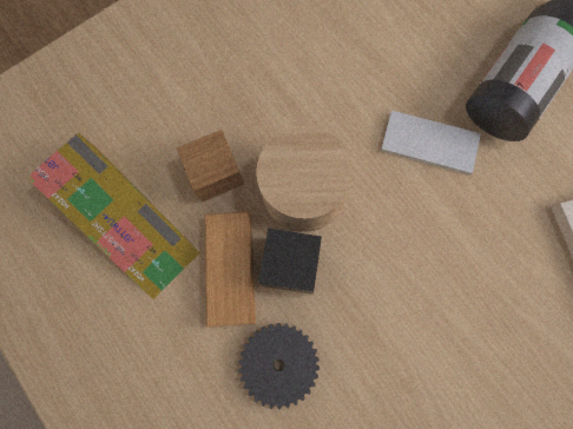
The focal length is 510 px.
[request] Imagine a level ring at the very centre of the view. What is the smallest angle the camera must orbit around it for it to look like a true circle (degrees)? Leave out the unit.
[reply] 12
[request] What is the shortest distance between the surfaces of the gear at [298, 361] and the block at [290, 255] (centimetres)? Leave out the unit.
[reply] 2.1
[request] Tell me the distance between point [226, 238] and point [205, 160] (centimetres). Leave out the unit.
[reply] 5.4
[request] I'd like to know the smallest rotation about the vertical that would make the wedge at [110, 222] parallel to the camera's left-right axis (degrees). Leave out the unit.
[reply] 44
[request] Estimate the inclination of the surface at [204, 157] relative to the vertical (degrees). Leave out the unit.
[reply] 90
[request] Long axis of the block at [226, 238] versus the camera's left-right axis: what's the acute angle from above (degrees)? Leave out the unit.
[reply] 87
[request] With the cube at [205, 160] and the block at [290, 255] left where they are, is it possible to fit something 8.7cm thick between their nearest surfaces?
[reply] No.
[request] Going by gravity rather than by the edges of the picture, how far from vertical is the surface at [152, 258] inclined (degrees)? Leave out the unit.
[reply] 73
